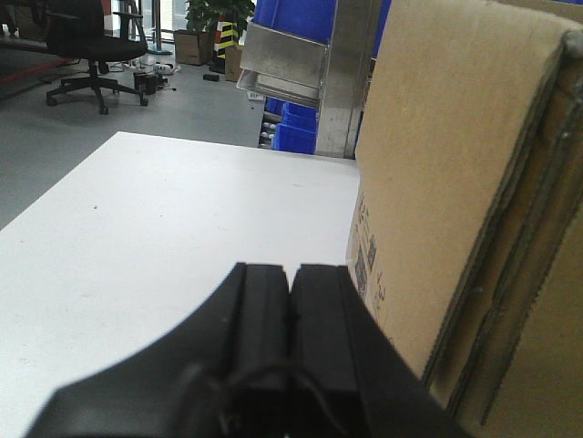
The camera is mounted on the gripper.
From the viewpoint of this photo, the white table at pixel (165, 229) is 479 millimetres away.
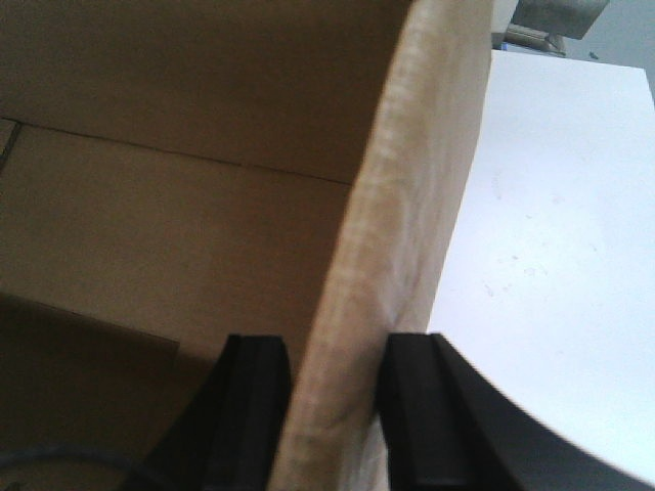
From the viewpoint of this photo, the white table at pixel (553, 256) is 510 millimetres away.
